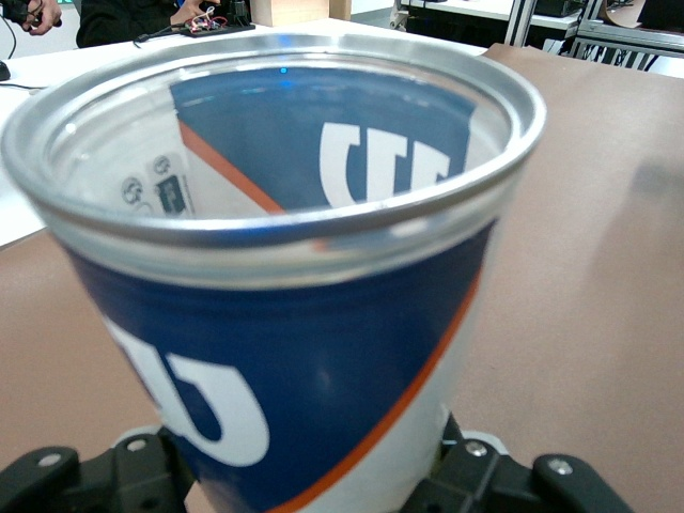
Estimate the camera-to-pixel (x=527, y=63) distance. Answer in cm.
92.6 centimetres
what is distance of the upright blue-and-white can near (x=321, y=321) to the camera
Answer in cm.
6.7 centimetres
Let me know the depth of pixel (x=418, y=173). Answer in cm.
12.8 centimetres
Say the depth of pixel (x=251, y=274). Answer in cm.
6.1 centimetres
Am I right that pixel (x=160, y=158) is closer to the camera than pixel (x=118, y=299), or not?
no
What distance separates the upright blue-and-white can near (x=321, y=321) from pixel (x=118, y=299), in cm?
3.4 centimetres
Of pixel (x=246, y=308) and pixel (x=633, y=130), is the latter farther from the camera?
yes
